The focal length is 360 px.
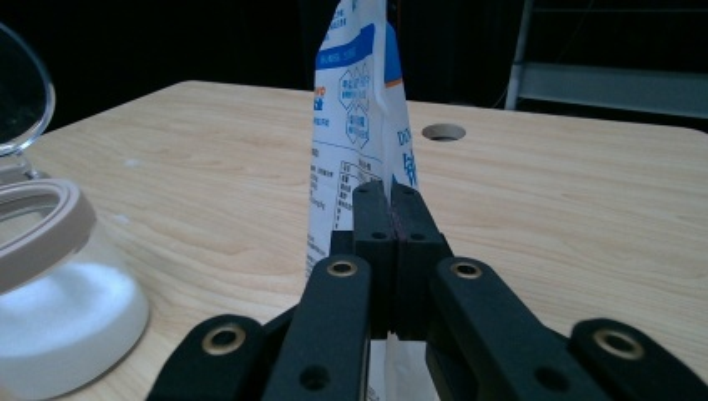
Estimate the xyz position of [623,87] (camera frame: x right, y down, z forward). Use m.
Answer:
(0.969, -0.403, 1.290)

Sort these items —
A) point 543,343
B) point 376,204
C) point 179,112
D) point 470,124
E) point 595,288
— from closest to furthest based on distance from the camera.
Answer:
1. point 543,343
2. point 376,204
3. point 595,288
4. point 470,124
5. point 179,112

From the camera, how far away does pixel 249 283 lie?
0.249 m

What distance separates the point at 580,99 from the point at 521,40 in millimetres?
318

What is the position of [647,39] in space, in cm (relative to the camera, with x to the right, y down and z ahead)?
(98.4, -53.9, 120.7)

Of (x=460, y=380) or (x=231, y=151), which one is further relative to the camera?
(x=231, y=151)

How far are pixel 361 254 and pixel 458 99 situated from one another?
1.668 metres

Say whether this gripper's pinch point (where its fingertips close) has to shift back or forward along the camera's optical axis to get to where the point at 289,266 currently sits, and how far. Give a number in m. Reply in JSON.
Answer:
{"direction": "forward", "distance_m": 0.146}

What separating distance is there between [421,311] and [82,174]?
0.469 m

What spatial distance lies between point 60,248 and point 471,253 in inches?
9.23

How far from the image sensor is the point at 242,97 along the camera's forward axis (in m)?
0.588

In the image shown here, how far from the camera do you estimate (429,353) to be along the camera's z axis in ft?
0.260

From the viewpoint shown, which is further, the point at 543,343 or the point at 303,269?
the point at 303,269

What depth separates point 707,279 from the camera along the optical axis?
0.216 metres

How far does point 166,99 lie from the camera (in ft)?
2.040

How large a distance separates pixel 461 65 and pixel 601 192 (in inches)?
54.91

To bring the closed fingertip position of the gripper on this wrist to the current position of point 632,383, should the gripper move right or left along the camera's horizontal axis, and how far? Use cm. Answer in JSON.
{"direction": "right", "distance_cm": 2.9}

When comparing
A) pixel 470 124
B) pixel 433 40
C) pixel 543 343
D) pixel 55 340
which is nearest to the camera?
pixel 543 343

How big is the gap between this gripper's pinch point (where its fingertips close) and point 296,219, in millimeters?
199

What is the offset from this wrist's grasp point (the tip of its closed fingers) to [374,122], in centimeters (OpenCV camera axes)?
(-0.2, -3.0, -0.1)

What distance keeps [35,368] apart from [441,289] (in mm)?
213

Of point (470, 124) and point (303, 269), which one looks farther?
point (470, 124)

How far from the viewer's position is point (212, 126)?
0.499m

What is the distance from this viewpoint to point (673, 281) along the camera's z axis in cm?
21.7

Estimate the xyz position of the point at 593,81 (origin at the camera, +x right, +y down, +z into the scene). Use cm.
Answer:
(89.1, -44.2, 133.5)

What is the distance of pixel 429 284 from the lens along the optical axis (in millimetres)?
77

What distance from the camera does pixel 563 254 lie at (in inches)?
9.55
